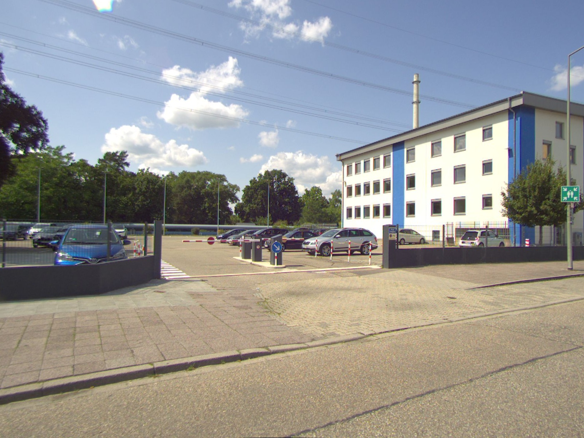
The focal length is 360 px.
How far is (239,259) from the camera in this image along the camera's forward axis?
632 inches

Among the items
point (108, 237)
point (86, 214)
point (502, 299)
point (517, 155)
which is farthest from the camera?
point (86, 214)

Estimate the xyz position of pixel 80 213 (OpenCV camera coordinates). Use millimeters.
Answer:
(-40249, -966, 67290)

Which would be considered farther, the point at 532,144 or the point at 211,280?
the point at 532,144

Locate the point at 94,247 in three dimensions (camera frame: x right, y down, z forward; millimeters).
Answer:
(-5070, 710, 9090)

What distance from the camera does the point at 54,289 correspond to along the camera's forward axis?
22.3 feet

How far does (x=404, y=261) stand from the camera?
1373 cm

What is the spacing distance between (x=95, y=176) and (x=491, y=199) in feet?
218

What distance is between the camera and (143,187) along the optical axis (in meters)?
72.1

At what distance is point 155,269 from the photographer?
986 centimetres

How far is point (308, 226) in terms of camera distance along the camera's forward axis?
65.6 meters

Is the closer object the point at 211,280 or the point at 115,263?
the point at 115,263

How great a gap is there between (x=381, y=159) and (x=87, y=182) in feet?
178

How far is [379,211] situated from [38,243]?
36090 millimetres

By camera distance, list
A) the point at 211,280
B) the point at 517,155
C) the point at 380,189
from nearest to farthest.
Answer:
the point at 211,280
the point at 517,155
the point at 380,189

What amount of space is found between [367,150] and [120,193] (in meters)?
51.1

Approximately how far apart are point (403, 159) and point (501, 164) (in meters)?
12.0

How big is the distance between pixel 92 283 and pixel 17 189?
230 feet

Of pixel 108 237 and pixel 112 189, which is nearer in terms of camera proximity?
pixel 108 237

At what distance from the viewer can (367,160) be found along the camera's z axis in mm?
48746

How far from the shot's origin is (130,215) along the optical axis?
7122cm

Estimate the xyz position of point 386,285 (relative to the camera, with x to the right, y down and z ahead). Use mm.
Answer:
(2640, 1790, 10142)

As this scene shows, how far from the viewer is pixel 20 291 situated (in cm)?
650
